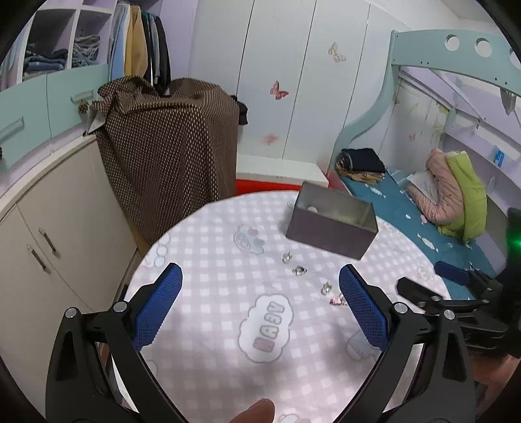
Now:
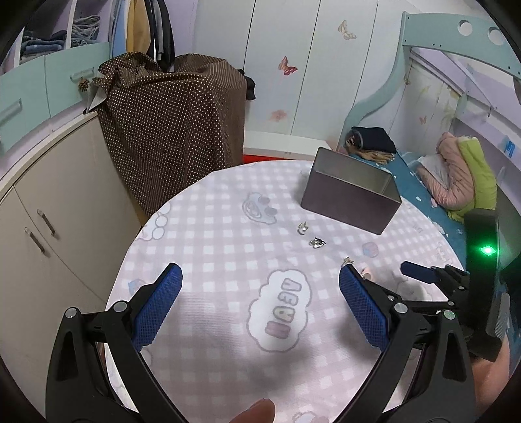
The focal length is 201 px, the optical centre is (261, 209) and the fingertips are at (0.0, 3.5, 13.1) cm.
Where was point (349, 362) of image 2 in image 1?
[327, 372]
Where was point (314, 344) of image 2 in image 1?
[296, 356]
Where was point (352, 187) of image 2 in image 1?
[332, 221]
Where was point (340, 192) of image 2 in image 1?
[321, 225]
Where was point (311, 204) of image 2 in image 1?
[295, 235]
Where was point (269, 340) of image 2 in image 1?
[257, 353]
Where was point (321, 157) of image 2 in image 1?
[304, 191]
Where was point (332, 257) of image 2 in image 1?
[312, 283]
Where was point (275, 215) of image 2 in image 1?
[263, 246]
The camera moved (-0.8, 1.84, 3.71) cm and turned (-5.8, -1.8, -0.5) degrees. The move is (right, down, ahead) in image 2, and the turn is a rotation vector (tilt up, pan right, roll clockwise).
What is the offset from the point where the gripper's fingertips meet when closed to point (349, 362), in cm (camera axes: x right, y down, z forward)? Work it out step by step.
Match in image 1: (327, 372)
Lens distortion: too large to triangulate
Depth by eye: about 14.1 cm
Right of the camera: about 8.9 cm
Down from the camera: about 15.3 cm
Offset = (right, down, depth) - fingertips = (8.9, 15.3, 14.1) - (0.0, 3.5, 13.1) = (8.9, 11.8, 1.0) cm
If I closed now, would that point be between the fingertips? no
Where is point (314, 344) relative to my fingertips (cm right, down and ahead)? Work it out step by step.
Match in image 1: (296, 356)
Lens distortion: too large to triangulate
Depth by eye: about 15.8 cm
Right of the camera: about 5.2 cm
Down from the camera: about 13.2 cm
Offset = (right, down, depth) - fingertips = (5.2, 13.2, 15.8) - (0.0, 3.5, 13.1) = (5.2, 9.7, 2.7) cm
If I closed now, would that point be between the fingertips? no
